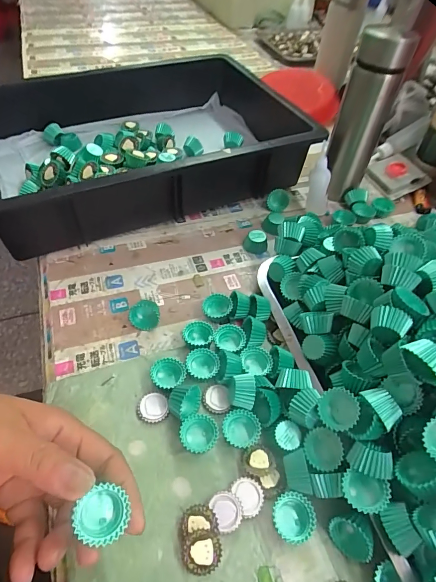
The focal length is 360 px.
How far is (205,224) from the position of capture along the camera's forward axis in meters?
0.50

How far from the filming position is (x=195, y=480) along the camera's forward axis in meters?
0.30

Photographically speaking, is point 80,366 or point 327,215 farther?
point 327,215

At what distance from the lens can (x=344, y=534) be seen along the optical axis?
0.891 feet

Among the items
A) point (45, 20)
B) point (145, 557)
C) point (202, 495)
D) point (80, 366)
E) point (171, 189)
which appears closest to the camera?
point (145, 557)

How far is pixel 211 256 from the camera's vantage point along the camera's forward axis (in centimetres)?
46.2

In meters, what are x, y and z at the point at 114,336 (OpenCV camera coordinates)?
(-0.108, 0.047, 0.378)

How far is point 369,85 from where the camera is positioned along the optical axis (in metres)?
0.44

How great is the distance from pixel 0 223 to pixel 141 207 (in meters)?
0.15

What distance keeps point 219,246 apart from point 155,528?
316 millimetres

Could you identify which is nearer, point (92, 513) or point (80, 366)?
point (92, 513)

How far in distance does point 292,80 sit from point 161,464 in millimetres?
741

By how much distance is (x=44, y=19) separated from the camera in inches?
46.30

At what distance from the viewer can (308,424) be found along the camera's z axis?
29.7 cm

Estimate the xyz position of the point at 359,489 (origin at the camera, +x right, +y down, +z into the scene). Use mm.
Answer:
(107, 150, 274)

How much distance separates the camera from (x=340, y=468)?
27.5cm

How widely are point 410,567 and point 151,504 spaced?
18.9 centimetres

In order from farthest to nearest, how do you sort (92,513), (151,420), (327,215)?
(327,215), (151,420), (92,513)

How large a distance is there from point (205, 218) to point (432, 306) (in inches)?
12.18

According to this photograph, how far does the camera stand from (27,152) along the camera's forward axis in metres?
0.58

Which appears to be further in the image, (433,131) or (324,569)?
(433,131)

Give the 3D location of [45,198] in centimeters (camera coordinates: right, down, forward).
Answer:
(-17.6, -9.4, 36.8)

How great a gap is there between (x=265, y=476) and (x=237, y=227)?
31.8 cm
